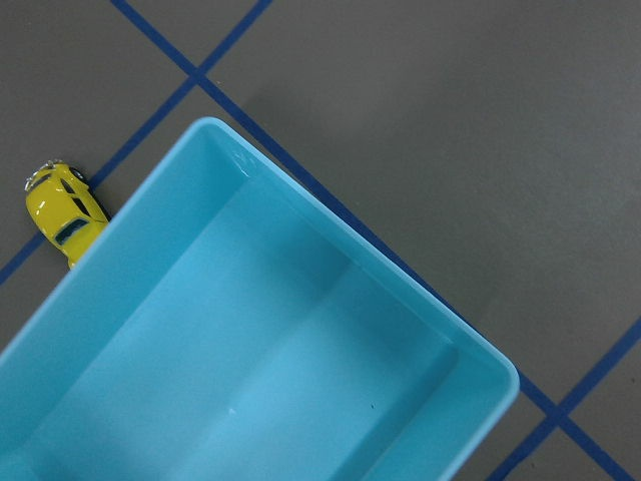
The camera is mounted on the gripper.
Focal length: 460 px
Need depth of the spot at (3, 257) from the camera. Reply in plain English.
Along the camera's viewing axis, the spot at (3, 257) is 16.1 in out.
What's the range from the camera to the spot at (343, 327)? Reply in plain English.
The image puts the spot at (343, 327) at a depth of 14.0 in.
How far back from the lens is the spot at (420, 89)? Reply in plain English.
The spot at (420, 89) lies at roughly 14.7 in from the camera.
